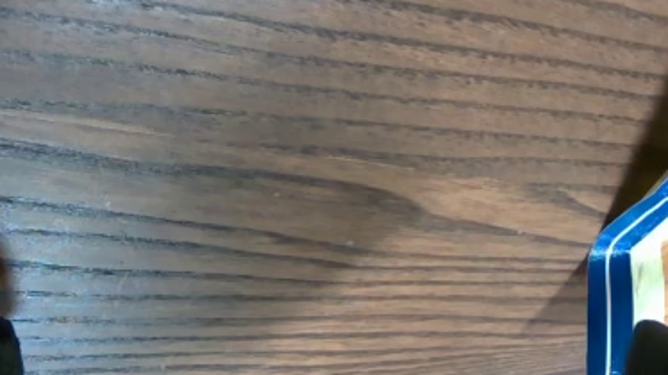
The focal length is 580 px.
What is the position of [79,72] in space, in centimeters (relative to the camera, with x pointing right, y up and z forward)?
(-3.9, 1.7, 8.5)

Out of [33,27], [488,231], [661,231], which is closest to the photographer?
[33,27]

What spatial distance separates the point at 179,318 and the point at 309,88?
54 millimetres

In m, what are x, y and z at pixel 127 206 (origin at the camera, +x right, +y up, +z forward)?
(-0.036, -0.003, 0.100)

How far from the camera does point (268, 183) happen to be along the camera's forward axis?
0.113 m

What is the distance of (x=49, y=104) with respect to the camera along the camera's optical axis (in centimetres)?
8.5

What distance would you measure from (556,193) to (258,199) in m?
0.091

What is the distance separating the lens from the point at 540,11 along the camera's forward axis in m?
0.126

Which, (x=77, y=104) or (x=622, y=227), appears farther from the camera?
(x=622, y=227)

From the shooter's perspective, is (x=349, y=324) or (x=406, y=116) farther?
(x=349, y=324)

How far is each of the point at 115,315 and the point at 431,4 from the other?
85 millimetres

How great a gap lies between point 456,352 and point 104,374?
0.338 ft

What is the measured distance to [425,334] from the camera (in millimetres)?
165

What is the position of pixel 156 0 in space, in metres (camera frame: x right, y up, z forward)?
(-0.027, 0.028, 0.086)

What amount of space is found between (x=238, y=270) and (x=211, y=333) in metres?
0.016

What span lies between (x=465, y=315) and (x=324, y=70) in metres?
0.094

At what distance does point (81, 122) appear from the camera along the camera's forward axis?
89 millimetres

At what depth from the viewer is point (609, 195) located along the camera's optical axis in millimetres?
177

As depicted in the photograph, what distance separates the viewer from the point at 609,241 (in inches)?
7.12

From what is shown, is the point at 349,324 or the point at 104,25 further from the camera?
the point at 349,324

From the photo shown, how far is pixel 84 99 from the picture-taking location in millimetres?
88

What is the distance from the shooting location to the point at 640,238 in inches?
7.07

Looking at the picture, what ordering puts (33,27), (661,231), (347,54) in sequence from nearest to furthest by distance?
(33,27)
(347,54)
(661,231)
